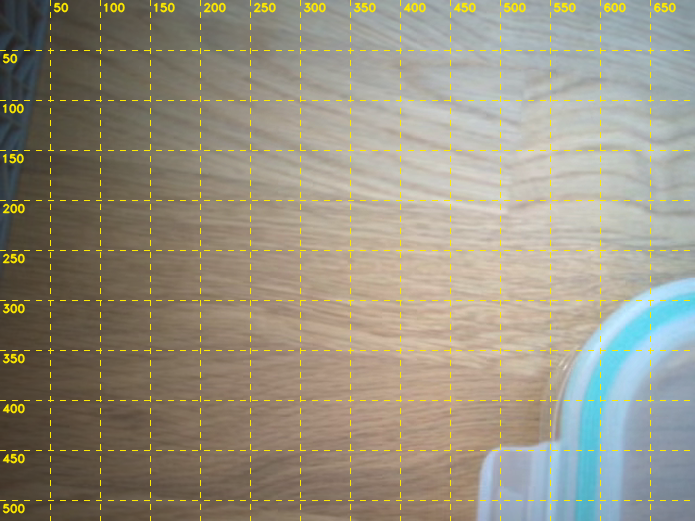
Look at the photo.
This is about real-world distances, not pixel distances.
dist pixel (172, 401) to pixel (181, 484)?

25 mm

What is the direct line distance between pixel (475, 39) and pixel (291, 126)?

68 mm

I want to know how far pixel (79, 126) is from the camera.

208 mm

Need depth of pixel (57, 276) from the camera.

203 mm

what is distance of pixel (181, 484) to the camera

200 mm

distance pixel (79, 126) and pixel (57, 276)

48 mm

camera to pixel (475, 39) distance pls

218 mm

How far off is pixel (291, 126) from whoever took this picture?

212 mm

